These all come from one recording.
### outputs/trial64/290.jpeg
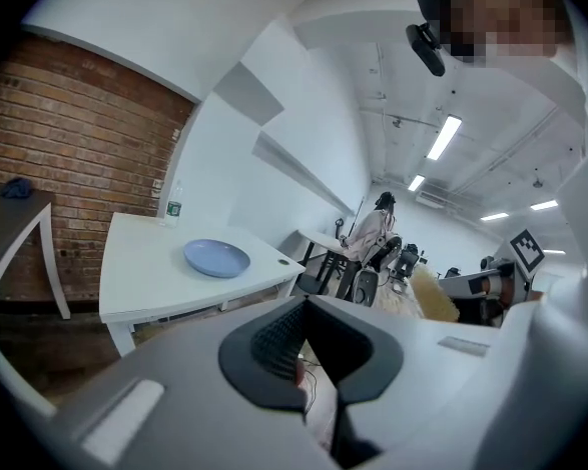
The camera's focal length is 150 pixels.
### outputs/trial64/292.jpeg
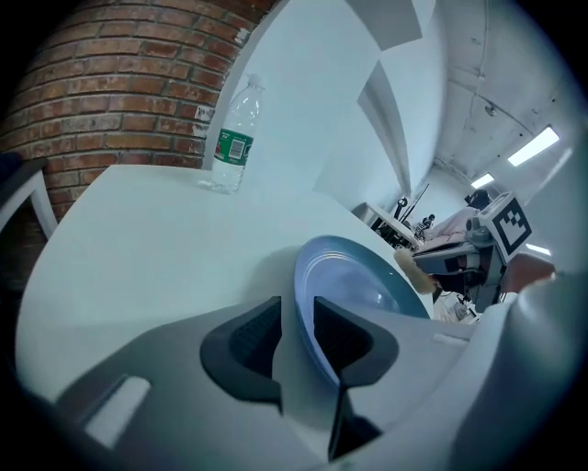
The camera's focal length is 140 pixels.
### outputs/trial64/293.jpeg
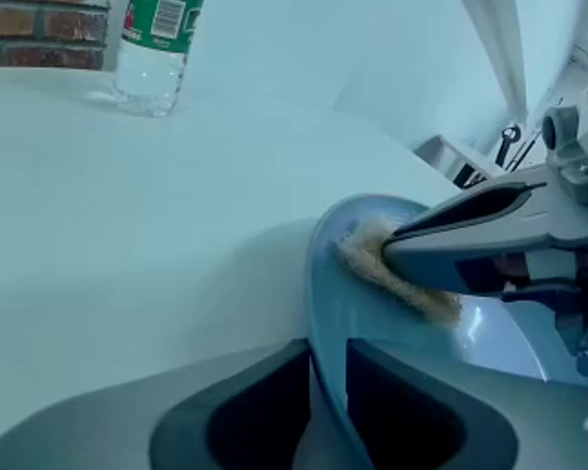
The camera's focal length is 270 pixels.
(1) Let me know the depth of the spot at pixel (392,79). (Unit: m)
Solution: 0.902m
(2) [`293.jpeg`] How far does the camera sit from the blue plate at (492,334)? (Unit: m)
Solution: 0.179m
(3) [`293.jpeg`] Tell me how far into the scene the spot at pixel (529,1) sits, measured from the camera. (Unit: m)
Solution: 0.750m
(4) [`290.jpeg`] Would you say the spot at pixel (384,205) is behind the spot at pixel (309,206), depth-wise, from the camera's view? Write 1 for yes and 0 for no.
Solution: 0
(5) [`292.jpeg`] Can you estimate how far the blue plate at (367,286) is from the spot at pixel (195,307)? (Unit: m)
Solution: 0.215m
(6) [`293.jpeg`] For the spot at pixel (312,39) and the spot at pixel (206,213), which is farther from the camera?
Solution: the spot at pixel (312,39)
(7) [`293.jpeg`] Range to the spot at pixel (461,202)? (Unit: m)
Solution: 0.159m
